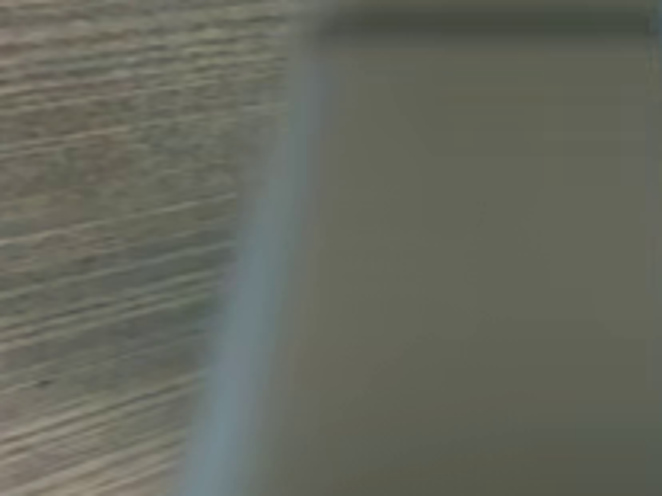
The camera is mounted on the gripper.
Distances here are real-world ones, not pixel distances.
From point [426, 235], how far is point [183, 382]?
0.141 metres
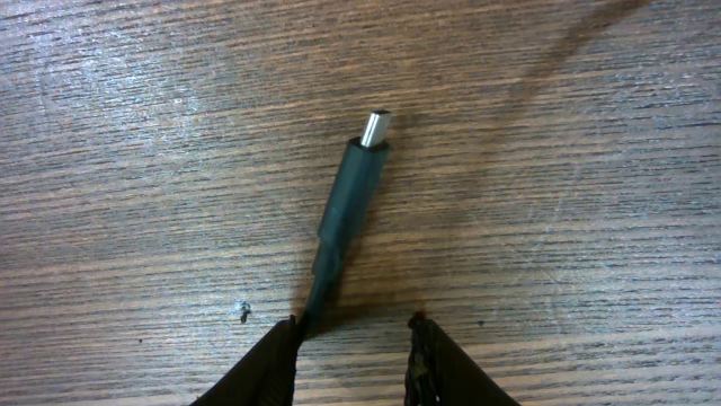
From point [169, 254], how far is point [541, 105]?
0.097 metres
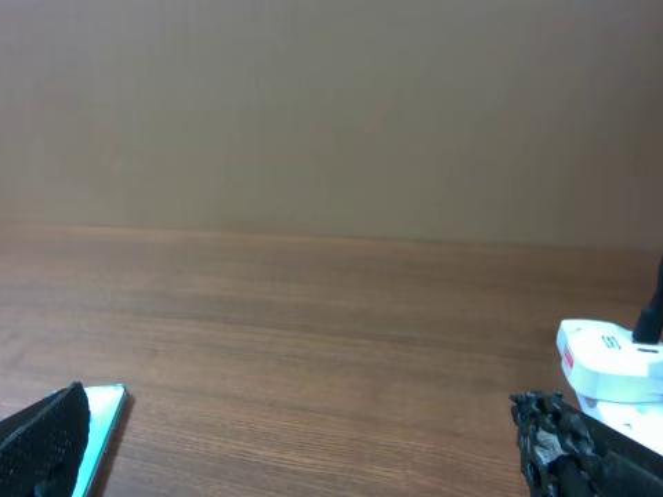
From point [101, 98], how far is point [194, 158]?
0.156 metres
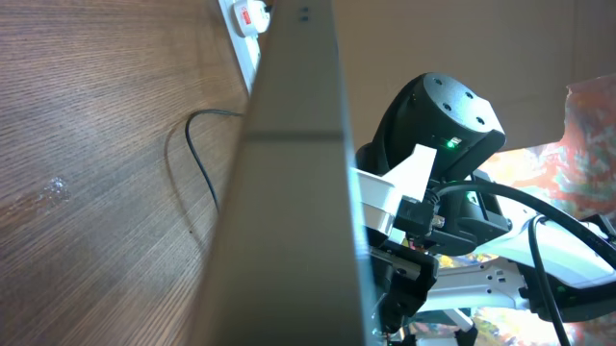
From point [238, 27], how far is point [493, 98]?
0.700 metres
